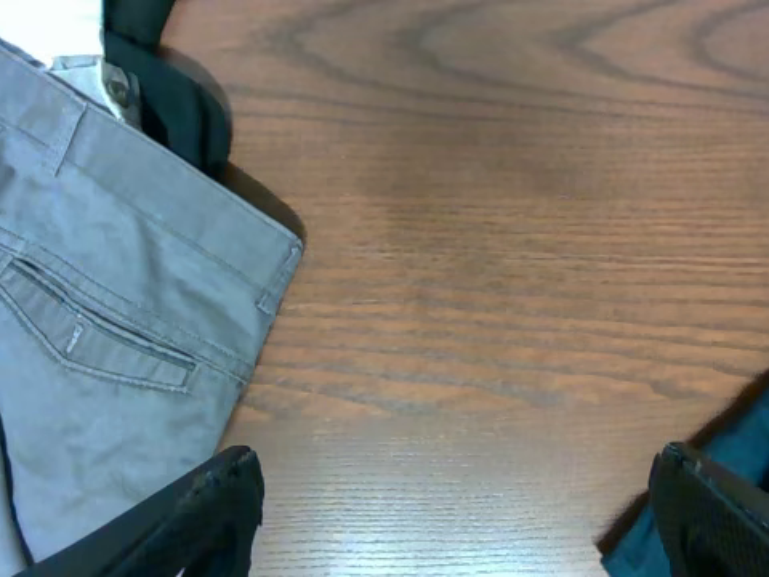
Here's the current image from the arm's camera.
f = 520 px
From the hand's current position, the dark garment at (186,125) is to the left.
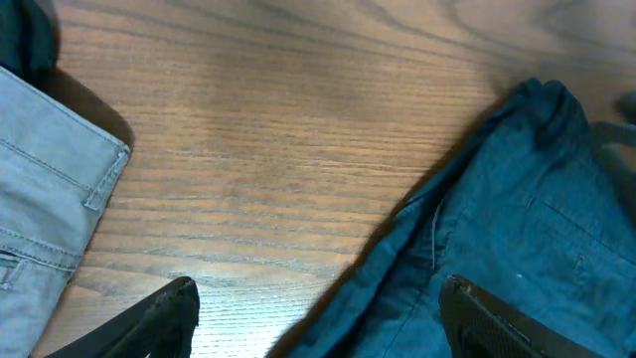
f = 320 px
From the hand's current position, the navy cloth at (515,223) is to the right.
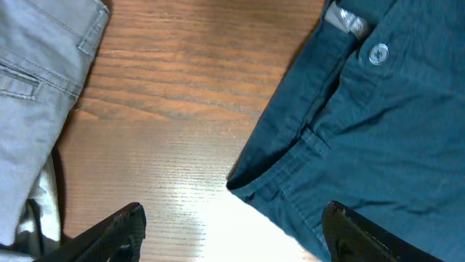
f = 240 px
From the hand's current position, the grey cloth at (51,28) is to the left.
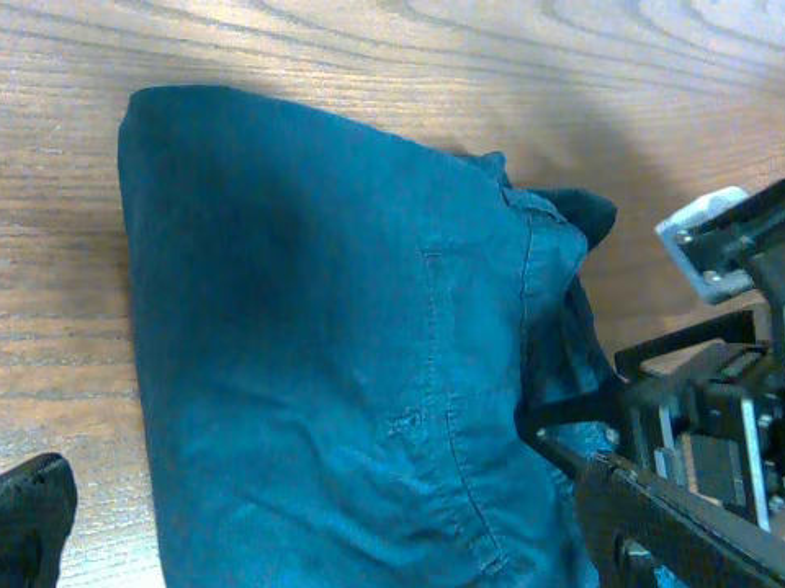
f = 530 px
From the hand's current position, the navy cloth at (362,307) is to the right.
